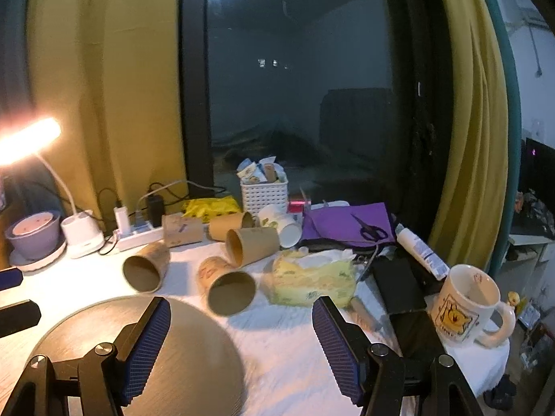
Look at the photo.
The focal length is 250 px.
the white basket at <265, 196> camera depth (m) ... 0.527
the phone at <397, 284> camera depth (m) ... 0.331
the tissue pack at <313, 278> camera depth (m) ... 0.331
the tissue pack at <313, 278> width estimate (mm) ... 76
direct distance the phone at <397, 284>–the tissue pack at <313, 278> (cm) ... 14.8
